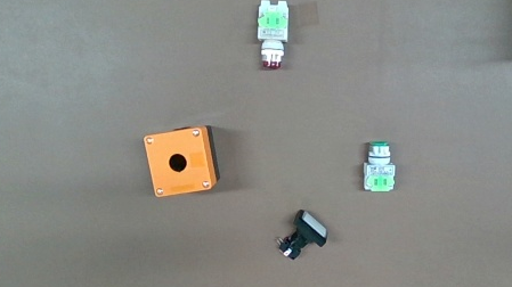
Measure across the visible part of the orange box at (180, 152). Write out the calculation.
True size ≈ 7.6 cm
Edges: (176, 130), (188, 192)
Apparent size = √((188 - 176)² + (192 - 130)²) = 63 px
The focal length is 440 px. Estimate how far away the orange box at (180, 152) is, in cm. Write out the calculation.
Distance = focal length × true size / apparent size = 440 × 7.6 / 63 = 53.1 cm
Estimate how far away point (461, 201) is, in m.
0.61
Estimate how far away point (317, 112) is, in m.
0.59
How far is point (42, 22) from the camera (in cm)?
57.3
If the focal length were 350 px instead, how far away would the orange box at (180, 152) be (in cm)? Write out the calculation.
Distance = focal length × true size / apparent size = 350 × 7.6 / 63 = 42.2 cm
